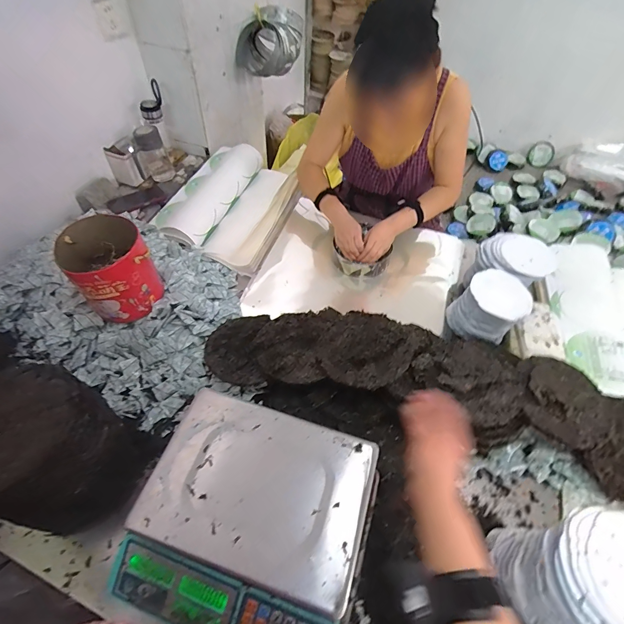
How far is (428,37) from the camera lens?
71.1 centimetres

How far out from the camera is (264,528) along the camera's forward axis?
0.51 m

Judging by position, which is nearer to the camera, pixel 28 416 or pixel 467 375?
pixel 28 416

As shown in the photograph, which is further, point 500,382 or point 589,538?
point 500,382

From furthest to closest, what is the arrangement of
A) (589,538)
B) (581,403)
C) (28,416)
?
(581,403) → (28,416) → (589,538)

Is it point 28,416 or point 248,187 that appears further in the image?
point 248,187

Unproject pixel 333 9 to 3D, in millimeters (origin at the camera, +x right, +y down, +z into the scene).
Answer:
(109, -1548, 1832)

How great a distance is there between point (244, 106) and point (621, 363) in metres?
1.38

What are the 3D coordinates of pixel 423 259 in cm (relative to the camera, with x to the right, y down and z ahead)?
(36.6, -17.2, 117.4)

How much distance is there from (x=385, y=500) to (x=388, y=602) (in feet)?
0.47

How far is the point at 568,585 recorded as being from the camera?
0.43 metres

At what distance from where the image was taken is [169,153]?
1185 millimetres

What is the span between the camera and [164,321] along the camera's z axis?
2.666ft

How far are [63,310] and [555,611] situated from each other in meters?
1.03

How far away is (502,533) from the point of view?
0.60 metres

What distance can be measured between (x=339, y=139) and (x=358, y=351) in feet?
2.18

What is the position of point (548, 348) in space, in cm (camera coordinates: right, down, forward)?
(54.2, 8.5, 82.2)

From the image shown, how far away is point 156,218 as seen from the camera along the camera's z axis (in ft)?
3.39

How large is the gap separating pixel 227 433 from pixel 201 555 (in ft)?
0.54

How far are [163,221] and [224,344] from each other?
1.480 ft

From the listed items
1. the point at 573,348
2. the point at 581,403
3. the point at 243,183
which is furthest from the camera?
the point at 243,183

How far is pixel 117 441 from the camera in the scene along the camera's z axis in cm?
60.5

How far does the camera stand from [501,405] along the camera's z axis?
68.6 centimetres
